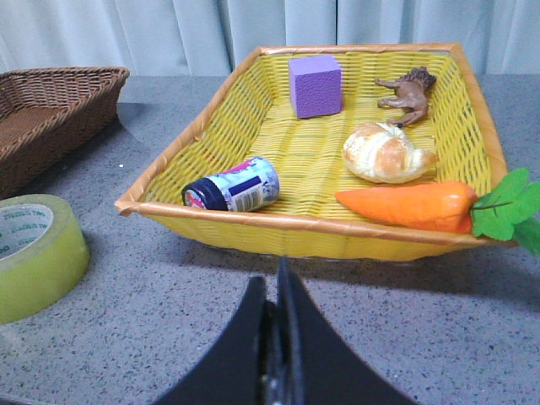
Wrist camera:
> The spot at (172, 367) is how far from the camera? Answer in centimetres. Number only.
28.1
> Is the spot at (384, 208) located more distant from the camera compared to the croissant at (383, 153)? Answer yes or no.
no
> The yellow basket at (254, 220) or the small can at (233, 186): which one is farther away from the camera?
small can
